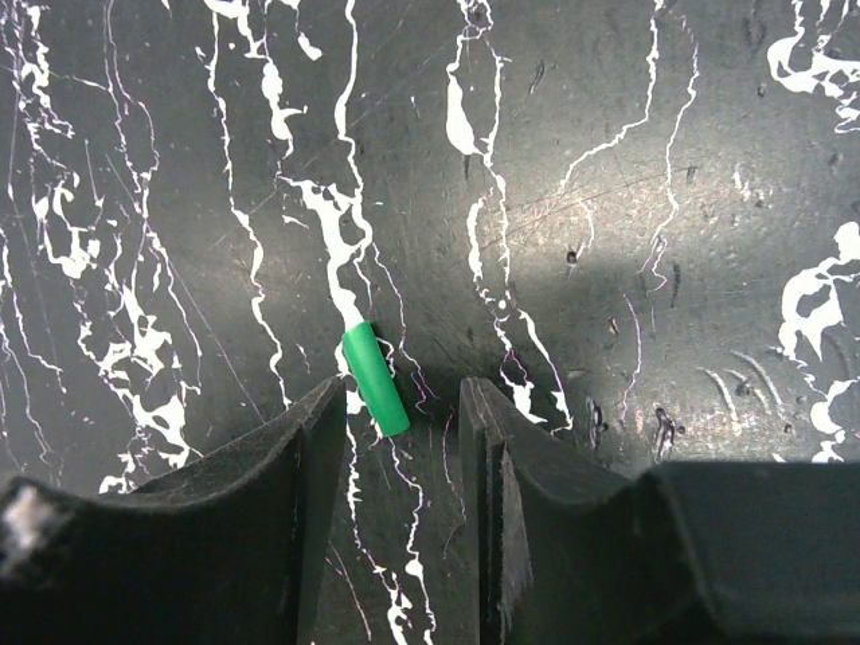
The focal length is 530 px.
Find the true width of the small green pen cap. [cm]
1.2 centimeters

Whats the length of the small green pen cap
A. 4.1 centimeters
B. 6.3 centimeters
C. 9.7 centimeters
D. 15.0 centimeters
A.

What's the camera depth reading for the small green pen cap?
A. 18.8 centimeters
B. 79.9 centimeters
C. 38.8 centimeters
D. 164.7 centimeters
A.

